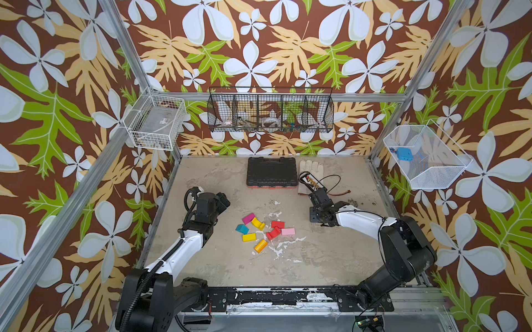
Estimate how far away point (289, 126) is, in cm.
97.9
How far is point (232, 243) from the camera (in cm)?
89.7
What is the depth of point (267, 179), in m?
1.046
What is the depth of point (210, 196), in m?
0.688
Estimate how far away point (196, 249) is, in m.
0.587
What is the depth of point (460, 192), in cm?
69.6
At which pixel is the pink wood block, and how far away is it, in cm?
(284, 231), 92.1 cm
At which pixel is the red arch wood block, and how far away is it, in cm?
(270, 236), 89.4 cm
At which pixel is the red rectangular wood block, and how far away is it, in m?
(274, 223), 0.954 m
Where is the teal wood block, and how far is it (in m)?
(241, 228), 0.913 m
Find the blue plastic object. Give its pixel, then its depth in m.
(403, 153), 0.874 m
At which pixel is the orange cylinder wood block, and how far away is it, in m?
(260, 247), 0.877 m
